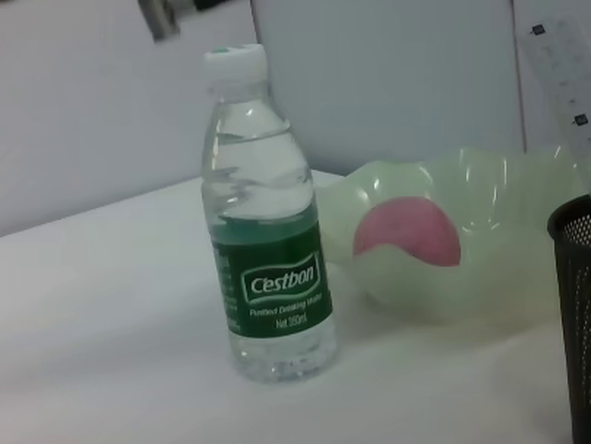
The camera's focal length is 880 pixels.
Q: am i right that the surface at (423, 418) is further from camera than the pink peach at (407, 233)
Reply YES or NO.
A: NO
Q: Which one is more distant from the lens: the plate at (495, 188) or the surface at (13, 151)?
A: The surface at (13, 151) is deeper.
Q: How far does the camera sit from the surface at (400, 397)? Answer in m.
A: I'd say 0.450 m.
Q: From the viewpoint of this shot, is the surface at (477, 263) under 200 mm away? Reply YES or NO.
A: NO
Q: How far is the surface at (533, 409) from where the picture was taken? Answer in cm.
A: The depth is 41.8 cm.
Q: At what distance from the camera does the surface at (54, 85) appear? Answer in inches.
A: The depth is 34.1 in.
